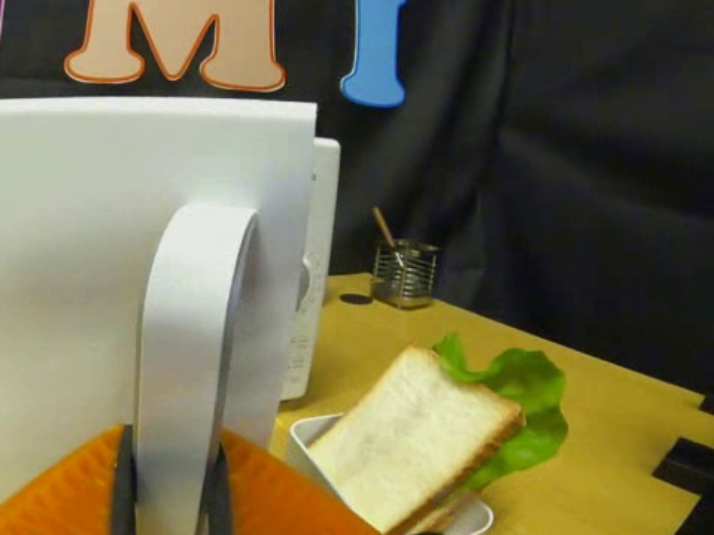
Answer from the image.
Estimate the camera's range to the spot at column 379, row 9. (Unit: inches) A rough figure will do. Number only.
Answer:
30
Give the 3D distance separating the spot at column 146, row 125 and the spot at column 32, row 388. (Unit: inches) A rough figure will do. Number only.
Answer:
4
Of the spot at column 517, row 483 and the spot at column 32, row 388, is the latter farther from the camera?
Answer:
no
